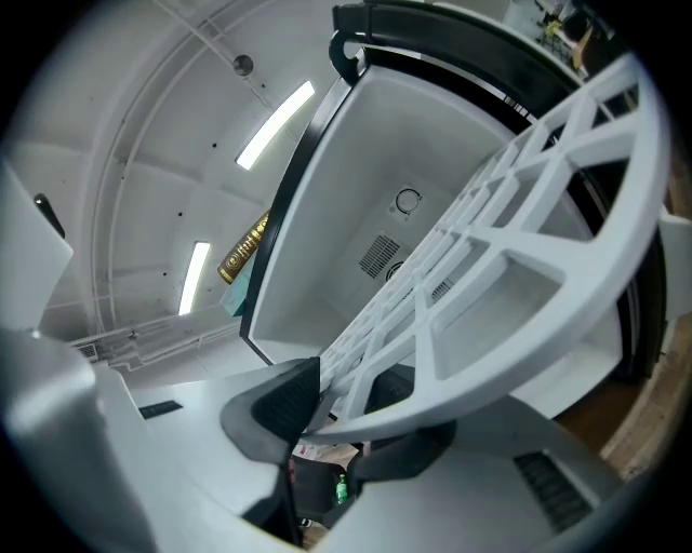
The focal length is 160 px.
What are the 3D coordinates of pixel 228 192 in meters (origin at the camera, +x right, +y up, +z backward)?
(-1.849, 1.360, -2.140)

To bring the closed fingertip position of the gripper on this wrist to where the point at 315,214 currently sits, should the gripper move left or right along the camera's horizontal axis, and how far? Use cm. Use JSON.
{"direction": "left", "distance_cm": 2.3}

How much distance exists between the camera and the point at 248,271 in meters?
0.216

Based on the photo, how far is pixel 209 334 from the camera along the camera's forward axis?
2.387m

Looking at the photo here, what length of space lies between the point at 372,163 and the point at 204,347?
12.807 feet

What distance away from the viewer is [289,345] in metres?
0.273

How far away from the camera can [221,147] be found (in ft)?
5.011

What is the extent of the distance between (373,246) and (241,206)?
317.8cm

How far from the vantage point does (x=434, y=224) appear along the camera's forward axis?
0.263 meters

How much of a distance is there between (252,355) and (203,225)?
9.079 ft

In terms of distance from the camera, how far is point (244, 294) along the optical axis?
21.2 centimetres

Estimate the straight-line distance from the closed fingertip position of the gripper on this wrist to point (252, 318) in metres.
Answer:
0.169

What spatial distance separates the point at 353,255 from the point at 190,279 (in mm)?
2316

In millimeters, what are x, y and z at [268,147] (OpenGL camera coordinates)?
(-1231, 2136, -2128)

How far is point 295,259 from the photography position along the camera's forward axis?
0.642ft

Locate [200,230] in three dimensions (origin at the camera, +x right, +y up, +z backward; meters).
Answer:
(-2.339, 0.763, -2.115)

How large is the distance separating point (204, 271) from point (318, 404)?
3777 millimetres

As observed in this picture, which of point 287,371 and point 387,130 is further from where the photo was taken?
point 387,130

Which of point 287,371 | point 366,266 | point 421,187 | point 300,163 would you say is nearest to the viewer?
point 287,371

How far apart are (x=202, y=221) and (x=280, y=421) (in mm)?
3138

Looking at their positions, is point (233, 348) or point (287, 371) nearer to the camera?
point (287, 371)

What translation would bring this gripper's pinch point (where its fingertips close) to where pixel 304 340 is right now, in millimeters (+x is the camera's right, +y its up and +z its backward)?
(-68, -69, -189)

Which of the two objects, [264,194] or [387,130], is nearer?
[387,130]

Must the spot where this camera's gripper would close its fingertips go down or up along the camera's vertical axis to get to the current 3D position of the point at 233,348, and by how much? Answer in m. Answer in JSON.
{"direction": "down", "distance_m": 1.459}

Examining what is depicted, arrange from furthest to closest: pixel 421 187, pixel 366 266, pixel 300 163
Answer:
pixel 366 266 → pixel 421 187 → pixel 300 163

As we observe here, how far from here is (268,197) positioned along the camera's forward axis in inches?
115.72

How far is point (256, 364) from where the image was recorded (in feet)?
9.826
